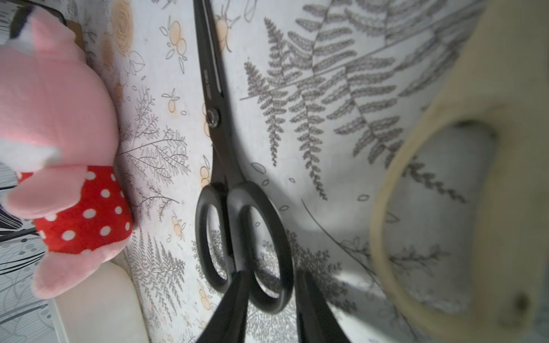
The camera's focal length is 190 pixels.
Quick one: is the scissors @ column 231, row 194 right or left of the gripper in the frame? left
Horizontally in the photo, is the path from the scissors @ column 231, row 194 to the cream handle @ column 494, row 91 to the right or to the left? right
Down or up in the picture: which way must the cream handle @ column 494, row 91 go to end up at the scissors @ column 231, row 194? down
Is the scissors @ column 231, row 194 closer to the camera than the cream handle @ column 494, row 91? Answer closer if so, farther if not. farther
